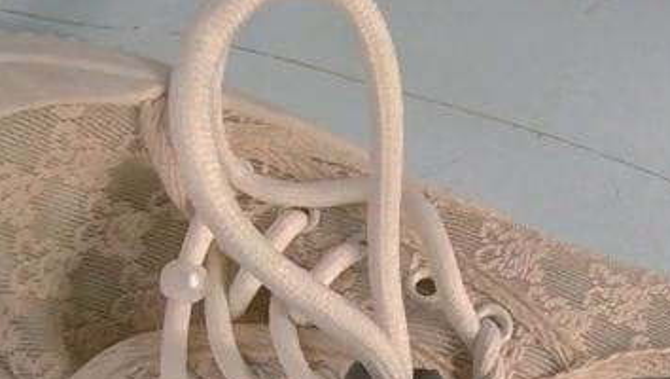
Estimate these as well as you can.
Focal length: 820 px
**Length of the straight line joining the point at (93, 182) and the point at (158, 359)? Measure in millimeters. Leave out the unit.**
43

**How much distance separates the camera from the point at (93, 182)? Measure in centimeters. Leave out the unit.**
18.7

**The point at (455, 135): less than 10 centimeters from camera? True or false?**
false

